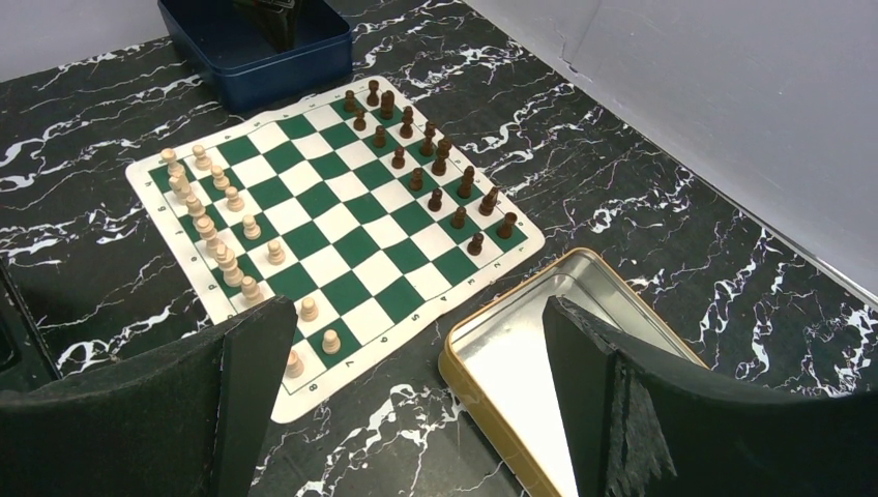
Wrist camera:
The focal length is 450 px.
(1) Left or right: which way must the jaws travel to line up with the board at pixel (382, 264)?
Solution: left
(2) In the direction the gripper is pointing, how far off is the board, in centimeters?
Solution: 20.4
